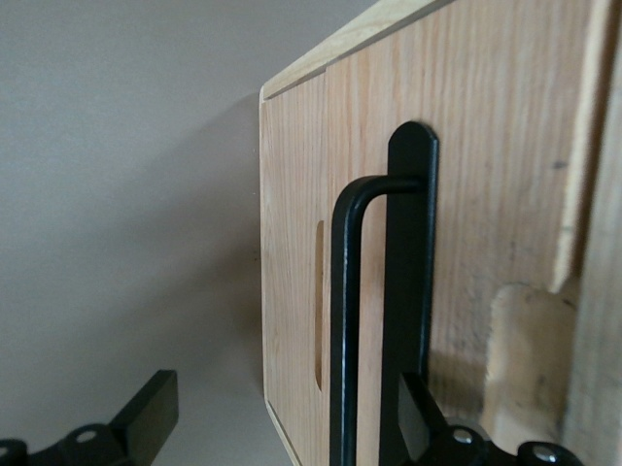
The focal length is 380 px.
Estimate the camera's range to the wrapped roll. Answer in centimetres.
I can't answer that: there isn't a wrapped roll in the photo.

Is there a handle in view?
Yes

